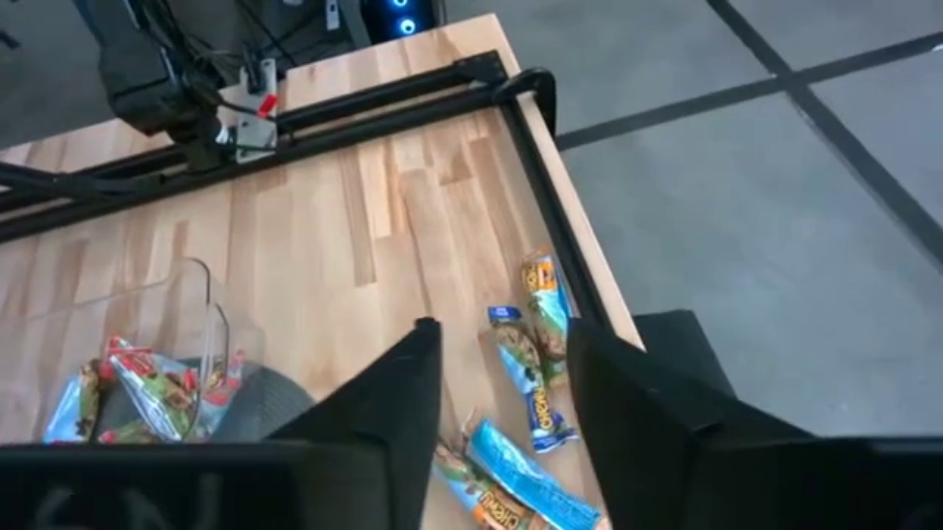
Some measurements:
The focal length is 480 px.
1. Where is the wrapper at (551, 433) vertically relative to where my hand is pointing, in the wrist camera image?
Jog 207 mm down.
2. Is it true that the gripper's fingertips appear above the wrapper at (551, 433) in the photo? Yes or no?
Yes.
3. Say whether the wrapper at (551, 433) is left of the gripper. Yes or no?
no
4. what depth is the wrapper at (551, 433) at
It's roughly 380 mm from the lens.
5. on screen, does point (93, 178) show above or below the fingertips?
Point (93, 178) appears above the fingertips in the image.
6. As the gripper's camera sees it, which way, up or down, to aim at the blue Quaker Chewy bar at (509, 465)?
Camera frame says down.
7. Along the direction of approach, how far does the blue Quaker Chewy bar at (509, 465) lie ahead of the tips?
194 mm from the fingertips.
